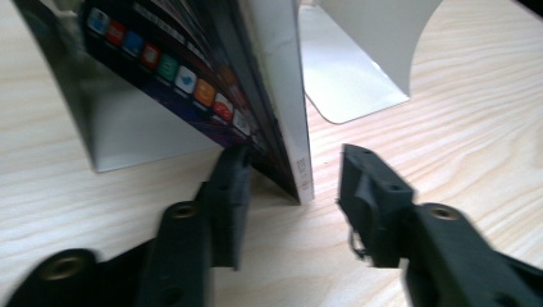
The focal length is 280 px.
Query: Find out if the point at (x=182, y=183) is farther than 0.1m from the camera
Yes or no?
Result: Yes
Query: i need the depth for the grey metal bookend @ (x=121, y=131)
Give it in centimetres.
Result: Approx. 15.0cm
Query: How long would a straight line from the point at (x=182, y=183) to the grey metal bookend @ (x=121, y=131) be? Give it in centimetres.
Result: Approx. 4.7cm
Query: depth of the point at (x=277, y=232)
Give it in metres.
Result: Approx. 0.137m
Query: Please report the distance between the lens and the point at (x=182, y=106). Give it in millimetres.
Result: Approx. 162mm
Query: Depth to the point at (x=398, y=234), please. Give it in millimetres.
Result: Approx. 75mm
